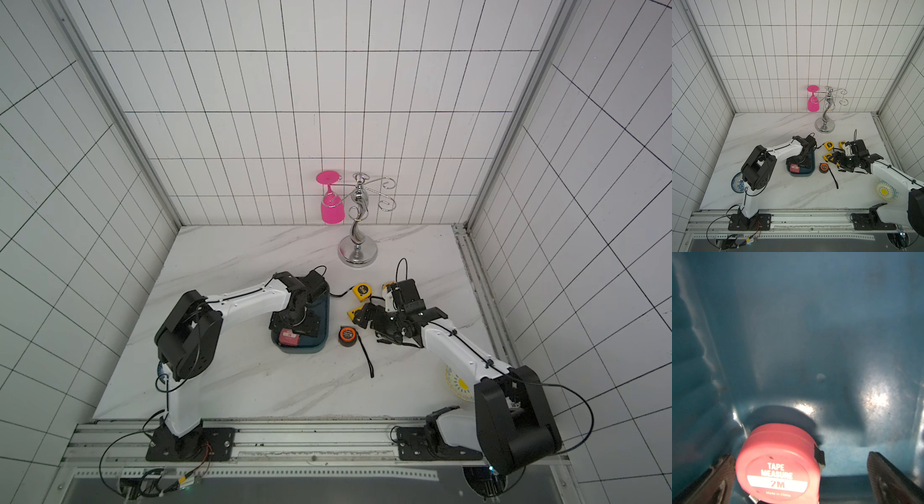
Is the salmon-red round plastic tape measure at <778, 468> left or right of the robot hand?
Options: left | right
left
